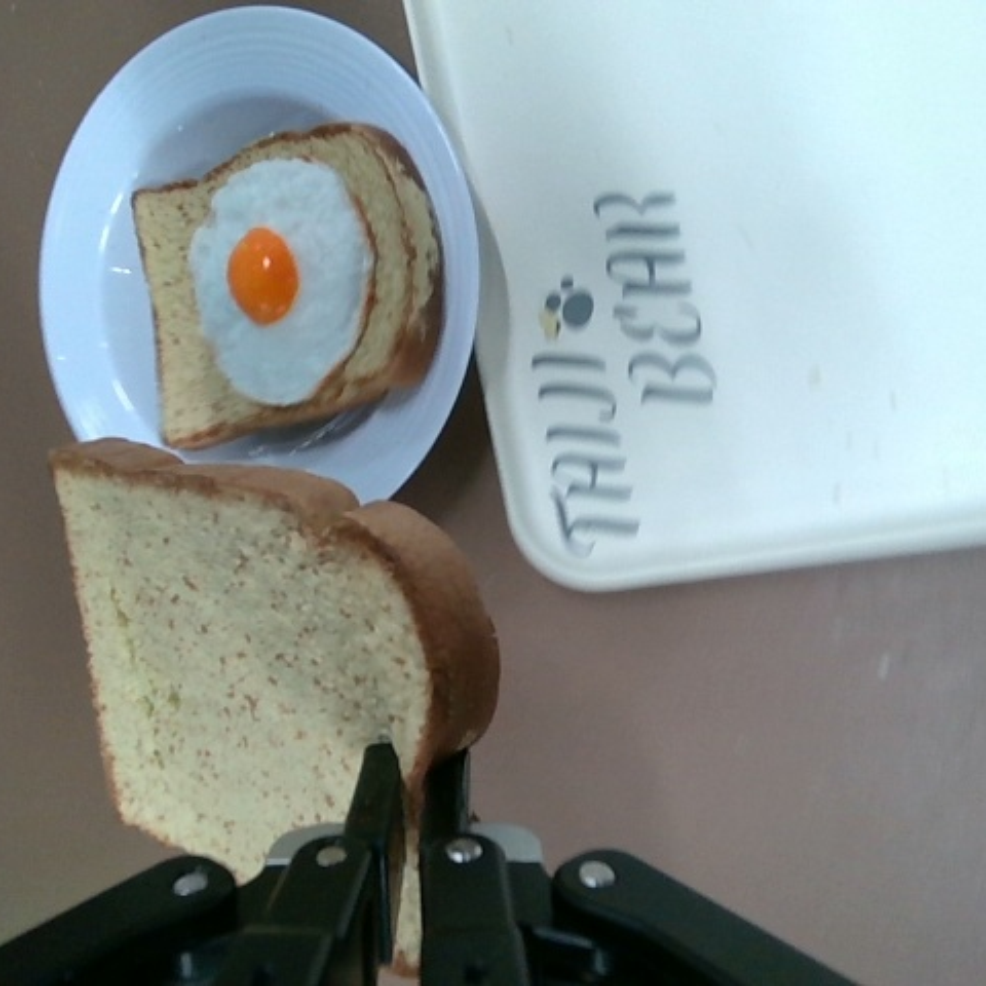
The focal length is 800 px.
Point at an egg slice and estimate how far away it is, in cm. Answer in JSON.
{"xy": [282, 261], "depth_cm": 30.4}
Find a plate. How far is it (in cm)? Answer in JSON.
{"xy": [235, 77], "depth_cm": 32.8}
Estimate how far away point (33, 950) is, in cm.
9.6
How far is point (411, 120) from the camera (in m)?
0.299
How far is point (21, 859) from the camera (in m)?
0.470
